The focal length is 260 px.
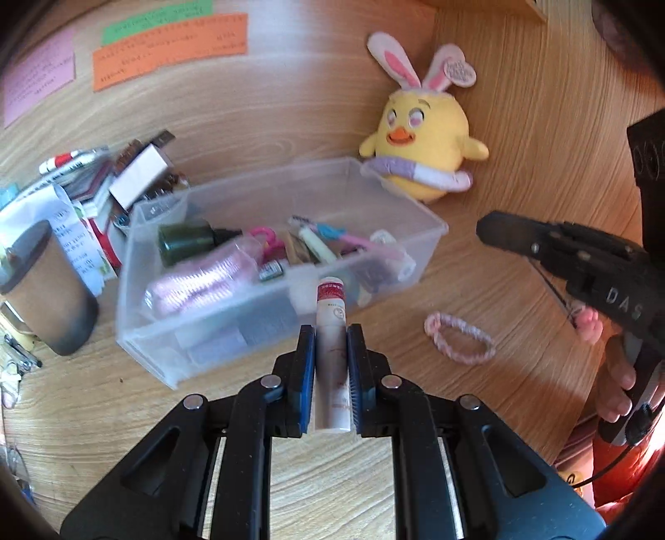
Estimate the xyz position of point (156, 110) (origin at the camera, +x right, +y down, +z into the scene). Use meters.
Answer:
(-0.222, -0.199, 0.218)

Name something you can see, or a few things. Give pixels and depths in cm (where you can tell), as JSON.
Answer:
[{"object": "pink brush", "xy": [200, 283], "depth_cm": 13.3}, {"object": "clear plastic bin", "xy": [432, 233]}, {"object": "dark lid", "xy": [33, 253]}, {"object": "desk", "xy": [457, 339], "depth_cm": 20.8}, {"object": "dark green bottle", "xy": [183, 243], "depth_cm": 21.2}, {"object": "red cap", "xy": [330, 289], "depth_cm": 13.8}]

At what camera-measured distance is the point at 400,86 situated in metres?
0.348

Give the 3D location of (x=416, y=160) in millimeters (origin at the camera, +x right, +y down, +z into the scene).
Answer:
(111, -142, 301)

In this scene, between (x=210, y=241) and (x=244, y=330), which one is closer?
(x=244, y=330)

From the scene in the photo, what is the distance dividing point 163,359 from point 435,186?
0.333m

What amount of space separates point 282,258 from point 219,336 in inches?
4.93

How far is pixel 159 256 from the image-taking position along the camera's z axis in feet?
0.746

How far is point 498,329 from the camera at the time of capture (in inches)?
8.49

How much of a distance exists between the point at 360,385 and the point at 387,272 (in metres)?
0.135

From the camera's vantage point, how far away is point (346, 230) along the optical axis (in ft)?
1.012

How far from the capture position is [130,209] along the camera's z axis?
219mm

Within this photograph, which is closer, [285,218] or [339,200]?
[285,218]

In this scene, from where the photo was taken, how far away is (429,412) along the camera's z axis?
61 millimetres

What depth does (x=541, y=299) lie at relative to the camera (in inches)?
9.72

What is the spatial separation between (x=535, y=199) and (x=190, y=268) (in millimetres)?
409

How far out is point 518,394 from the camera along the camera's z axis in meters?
0.163

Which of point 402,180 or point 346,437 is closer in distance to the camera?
point 346,437
